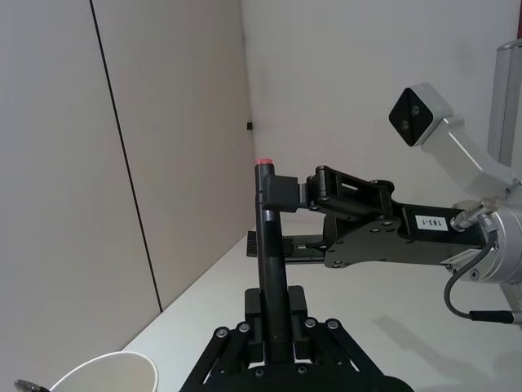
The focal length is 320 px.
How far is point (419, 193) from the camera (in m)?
0.712
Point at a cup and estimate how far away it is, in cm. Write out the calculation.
Position in the image: (120, 371)
Endpoints: (71, 371), (157, 371)
Size in the image = 157 − 71 = 86 px
Physical size ≈ 7.4 cm
Distance from the camera = focal length × physical size ÷ size in the image = 320 × 7.4 ÷ 86 = 27.5 cm
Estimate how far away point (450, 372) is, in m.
0.377
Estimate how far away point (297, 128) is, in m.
0.763
